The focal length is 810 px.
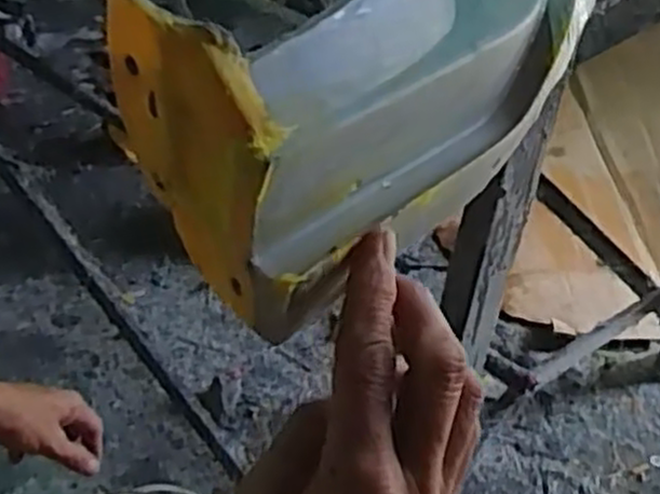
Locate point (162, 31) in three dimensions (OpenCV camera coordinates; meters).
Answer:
(-0.044, -0.057, 0.226)

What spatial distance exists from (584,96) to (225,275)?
5.555 ft

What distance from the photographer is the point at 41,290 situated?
1398 mm

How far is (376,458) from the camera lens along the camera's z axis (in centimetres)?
24.5

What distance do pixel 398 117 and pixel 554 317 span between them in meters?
1.144

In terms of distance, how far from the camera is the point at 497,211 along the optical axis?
20.96 inches

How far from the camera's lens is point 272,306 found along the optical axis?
0.259 meters

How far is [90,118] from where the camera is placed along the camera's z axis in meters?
1.820

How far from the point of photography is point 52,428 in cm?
67.0

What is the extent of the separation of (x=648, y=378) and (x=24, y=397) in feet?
3.199

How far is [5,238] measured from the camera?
149.2 centimetres

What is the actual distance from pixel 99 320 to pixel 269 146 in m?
1.171

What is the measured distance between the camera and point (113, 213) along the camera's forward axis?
159.2 centimetres

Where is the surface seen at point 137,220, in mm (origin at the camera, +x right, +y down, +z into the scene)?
(-355, -47, 1568)

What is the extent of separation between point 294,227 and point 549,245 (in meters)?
1.294

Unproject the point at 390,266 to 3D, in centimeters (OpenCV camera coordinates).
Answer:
(2.0, 0.7, 26.8)

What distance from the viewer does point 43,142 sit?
1734 millimetres
